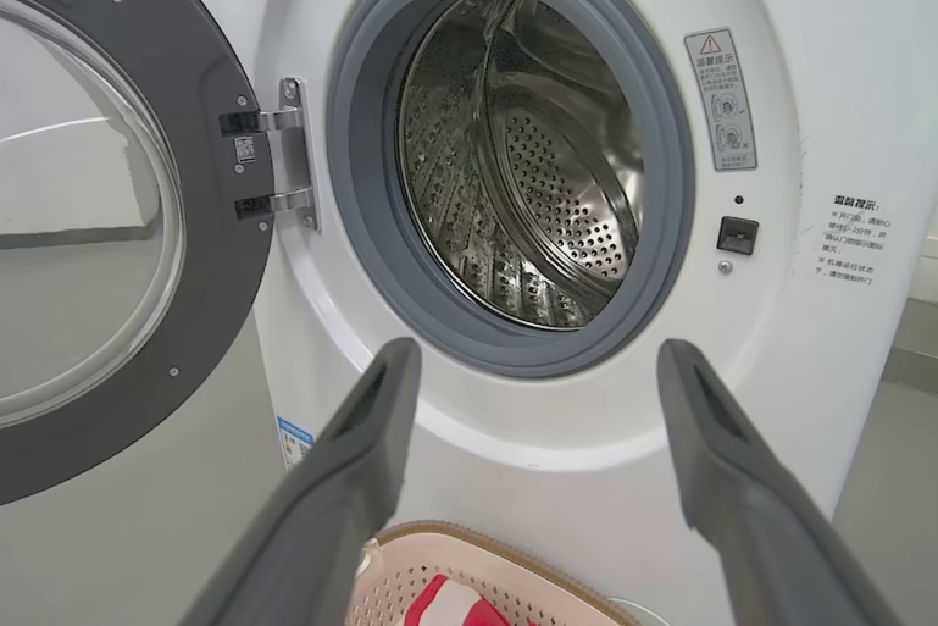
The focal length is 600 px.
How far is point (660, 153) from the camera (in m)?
0.376
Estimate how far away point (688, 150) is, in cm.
37.2
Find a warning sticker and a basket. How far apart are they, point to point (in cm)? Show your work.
Warning sticker: pixel (711, 48), depth ≈ 34.2 cm
Basket: pixel (418, 550), depth ≈ 58.6 cm
Difference in the image plane ≈ 43.8 cm
Depth difference = 58.6 - 34.2 = 24.4 cm
Distance = sqrt(difference in the image plane^2 + depth difference^2) = sqrt(43.8^2 + 24.4^2) = 50.1 cm
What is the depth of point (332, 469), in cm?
8.0
